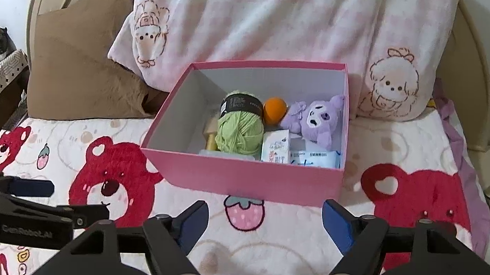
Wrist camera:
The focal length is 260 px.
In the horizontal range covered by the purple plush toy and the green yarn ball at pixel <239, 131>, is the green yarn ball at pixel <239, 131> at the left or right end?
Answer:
Left
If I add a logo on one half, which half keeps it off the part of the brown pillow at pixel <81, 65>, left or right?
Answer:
Right
